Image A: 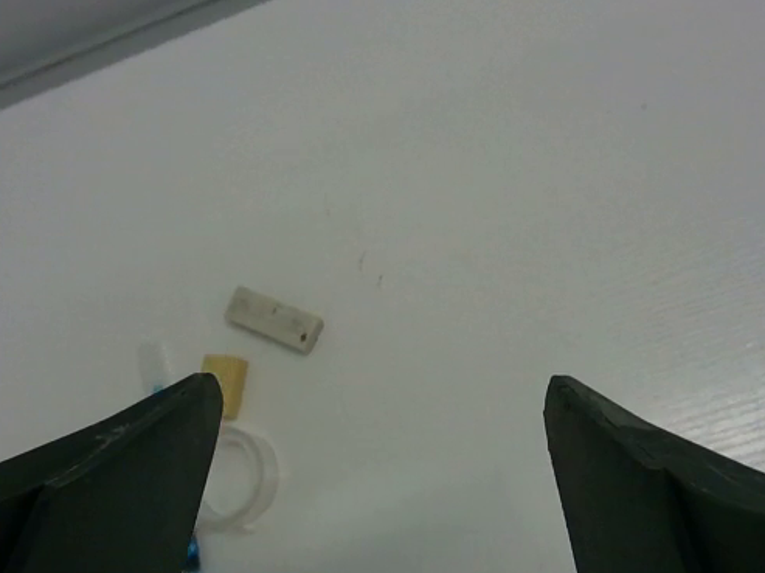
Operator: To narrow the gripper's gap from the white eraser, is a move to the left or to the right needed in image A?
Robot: Left
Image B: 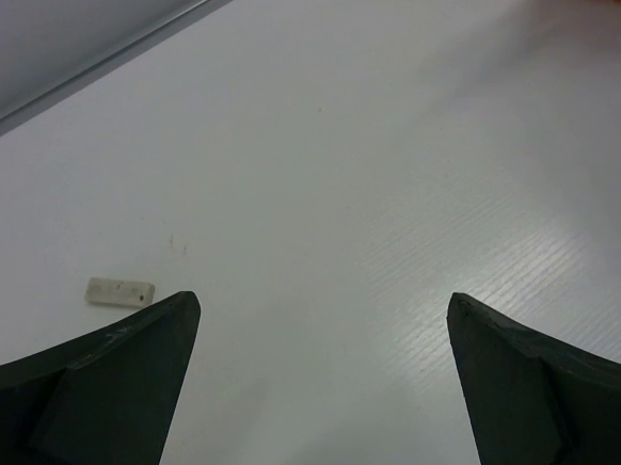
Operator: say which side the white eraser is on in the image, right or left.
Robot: Left
